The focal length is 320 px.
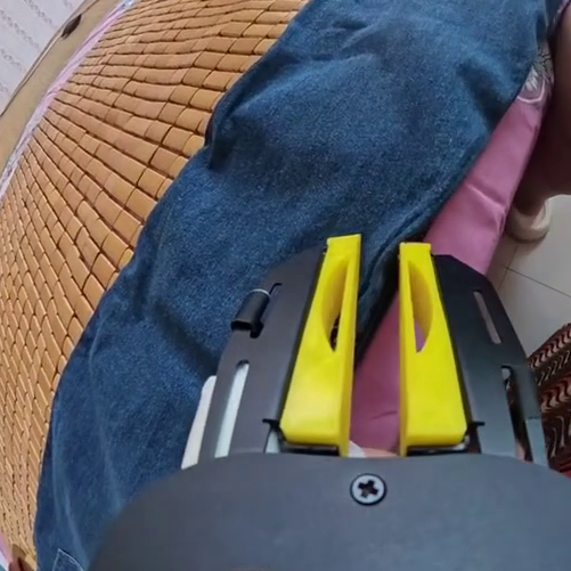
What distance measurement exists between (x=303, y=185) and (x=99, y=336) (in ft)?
0.755

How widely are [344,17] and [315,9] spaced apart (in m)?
0.038

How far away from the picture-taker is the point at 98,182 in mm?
395

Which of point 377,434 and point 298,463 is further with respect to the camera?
point 377,434

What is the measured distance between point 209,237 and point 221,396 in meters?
0.177

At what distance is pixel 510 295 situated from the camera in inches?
23.48

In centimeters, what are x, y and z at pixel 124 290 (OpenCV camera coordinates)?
(-14.5, 0.8, 27.8)

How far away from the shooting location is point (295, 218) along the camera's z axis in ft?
0.668

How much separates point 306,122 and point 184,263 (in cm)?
13.8

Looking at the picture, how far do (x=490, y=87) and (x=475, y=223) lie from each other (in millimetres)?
101

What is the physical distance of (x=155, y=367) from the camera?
24.2 centimetres

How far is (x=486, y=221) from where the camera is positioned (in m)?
0.192

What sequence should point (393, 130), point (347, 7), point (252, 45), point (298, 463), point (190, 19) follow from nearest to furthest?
1. point (298, 463)
2. point (393, 130)
3. point (347, 7)
4. point (252, 45)
5. point (190, 19)

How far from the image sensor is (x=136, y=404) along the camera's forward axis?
24.3 cm

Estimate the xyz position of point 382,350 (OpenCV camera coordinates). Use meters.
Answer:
(0.054, 0.039, 0.179)

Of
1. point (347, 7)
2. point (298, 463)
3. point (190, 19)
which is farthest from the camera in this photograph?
point (190, 19)

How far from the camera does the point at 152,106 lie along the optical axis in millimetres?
371

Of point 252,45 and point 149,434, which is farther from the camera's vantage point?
point 252,45

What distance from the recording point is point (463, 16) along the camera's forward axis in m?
0.172

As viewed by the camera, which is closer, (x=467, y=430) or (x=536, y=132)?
(x=467, y=430)

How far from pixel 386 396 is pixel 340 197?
0.410ft

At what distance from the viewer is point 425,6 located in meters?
0.188

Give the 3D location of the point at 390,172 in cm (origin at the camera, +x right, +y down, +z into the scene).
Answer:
(6.1, -6.7, 17.6)
